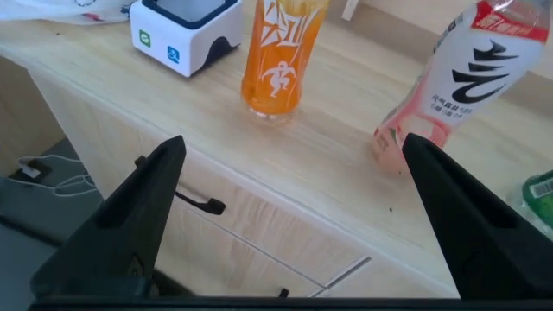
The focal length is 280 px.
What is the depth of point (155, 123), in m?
0.313
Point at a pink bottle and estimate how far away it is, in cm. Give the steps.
Location: (449, 86)
Endpoints: (433, 47), (486, 103)
Span in the image = √((486 - 433)² + (103 - 47)²) = 77 px
Real span ≈ 6.3 cm
Distance = focal length · real span / span in the image = 280 · 6.3 / 77 = 22.9 cm
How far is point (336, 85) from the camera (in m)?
0.402
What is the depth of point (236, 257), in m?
0.470
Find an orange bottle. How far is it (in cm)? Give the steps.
Location: (281, 52)
Endpoints: (249, 49), (309, 60)
Span in the image = √((309 - 249)² + (60 - 49)²) = 61 px
Real span ≈ 5.9 cm
Distance = focal length · real span / span in the image = 280 · 5.9 / 61 = 27.1 cm
